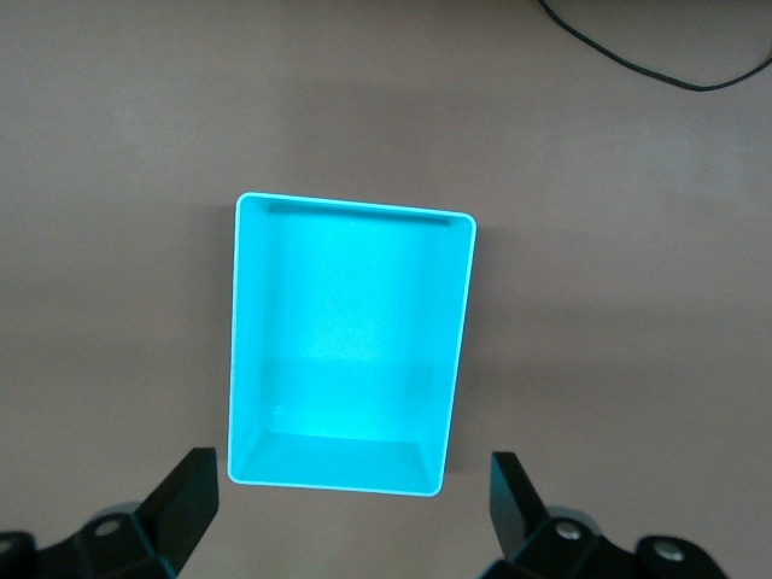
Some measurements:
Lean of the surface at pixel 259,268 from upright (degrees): 4°
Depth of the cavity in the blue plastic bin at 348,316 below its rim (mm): 104 mm
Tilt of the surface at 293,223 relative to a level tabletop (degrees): 1°
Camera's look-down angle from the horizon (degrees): 79°
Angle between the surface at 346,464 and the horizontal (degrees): 87°
